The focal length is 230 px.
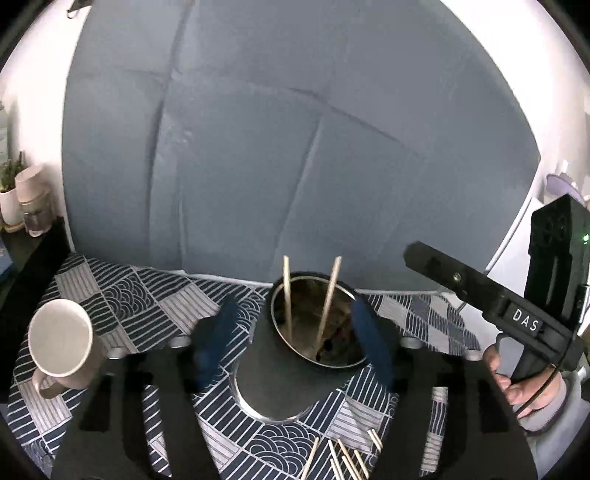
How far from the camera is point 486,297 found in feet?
0.313

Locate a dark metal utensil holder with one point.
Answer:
(273, 377)

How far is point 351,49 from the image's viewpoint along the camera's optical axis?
209 mm

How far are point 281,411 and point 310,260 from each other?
0.258 metres

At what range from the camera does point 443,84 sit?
0.804ft

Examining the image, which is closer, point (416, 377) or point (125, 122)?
point (416, 377)

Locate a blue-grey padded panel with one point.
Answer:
[295, 148]

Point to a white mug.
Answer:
(59, 340)

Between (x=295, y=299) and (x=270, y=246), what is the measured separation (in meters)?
0.156

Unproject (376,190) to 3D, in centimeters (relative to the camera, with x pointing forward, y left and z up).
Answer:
(34.0, -13.0, 8.1)

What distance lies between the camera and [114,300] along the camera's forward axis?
0.262 meters

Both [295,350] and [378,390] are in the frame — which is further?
[378,390]

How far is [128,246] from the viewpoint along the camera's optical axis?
30.7cm

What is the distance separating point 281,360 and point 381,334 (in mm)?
96

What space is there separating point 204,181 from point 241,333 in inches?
8.89

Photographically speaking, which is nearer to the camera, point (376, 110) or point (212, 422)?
point (212, 422)

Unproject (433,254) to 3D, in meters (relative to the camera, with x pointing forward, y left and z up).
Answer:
(0.128, -0.090, -0.009)

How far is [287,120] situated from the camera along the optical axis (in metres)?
0.255

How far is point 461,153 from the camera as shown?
32.6cm

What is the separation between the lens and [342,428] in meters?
0.228
